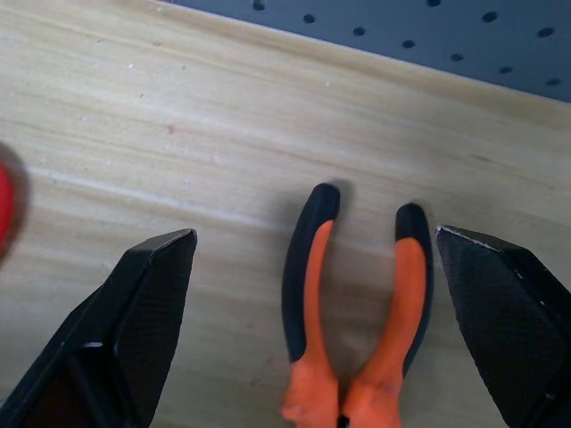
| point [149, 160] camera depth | 15.2 centimetres. |
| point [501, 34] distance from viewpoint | 15.2 centimetres. |
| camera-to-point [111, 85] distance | 15.9 centimetres. |
